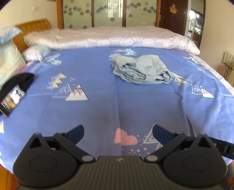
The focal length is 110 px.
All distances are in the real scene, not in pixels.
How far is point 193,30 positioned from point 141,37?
267.1cm

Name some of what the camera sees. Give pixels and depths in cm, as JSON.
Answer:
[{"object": "blue patterned sheet", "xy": [102, 105], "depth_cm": 33.7}, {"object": "pants", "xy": [141, 70], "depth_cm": 40.8}, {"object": "pale floral quilt", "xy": [111, 37], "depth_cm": 85.0}]

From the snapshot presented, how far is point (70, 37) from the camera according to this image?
37.46 inches

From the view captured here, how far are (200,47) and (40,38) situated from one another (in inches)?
108.61

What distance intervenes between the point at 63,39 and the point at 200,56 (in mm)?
2475

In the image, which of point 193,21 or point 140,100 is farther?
point 193,21

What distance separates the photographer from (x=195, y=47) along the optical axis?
0.826 metres

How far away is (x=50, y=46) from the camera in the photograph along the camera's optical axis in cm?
80.2

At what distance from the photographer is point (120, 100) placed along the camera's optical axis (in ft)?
1.161

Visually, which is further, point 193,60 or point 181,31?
point 181,31

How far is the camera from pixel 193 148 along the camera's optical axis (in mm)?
61

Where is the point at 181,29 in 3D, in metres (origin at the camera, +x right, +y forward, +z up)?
(1.580, 2.010, 1.819)

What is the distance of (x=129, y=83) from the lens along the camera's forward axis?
42.9cm

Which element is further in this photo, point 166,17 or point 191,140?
point 166,17

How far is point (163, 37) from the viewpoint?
2.735 feet

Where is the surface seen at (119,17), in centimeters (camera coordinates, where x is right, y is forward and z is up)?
(-1.9, 167.0, 161.8)

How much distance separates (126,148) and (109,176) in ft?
0.650

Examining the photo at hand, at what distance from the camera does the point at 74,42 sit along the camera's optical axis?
0.811 metres
